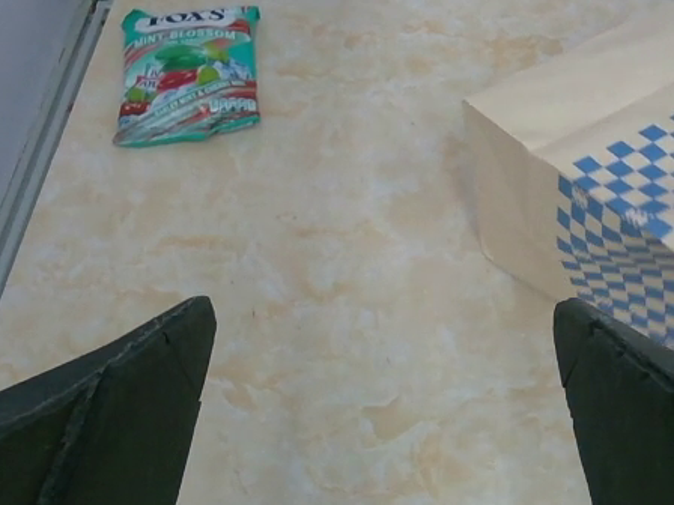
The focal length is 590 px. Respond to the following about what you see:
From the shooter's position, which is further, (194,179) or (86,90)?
(86,90)

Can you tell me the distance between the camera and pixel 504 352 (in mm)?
450

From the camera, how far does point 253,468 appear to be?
429 mm

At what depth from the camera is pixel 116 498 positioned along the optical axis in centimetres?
10.1

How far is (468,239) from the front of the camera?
1.612ft

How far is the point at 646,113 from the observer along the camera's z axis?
1.108 ft

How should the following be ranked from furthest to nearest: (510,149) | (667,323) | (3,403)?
(510,149), (667,323), (3,403)

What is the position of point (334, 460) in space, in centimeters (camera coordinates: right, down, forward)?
(-0.1, 15.0, 42.7)

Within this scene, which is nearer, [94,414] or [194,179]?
[94,414]

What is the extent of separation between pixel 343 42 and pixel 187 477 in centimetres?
42.2

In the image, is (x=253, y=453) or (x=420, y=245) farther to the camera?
(x=420, y=245)

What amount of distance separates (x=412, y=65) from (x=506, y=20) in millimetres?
117

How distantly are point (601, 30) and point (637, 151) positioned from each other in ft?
1.061

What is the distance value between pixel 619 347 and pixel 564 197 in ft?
0.822

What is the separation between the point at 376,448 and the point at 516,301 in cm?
15.9

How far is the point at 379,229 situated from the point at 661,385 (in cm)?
41.5

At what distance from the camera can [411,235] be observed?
0.496 m

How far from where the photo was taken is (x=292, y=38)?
59.8 centimetres

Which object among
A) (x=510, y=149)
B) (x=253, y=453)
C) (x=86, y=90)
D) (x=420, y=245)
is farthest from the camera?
(x=86, y=90)

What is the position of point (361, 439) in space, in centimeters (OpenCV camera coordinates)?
(1.9, 13.6, 43.1)

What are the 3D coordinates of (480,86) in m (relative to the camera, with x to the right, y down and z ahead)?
(0.140, -0.162, 0.558)

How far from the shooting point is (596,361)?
11.6cm

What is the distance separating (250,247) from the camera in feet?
1.648
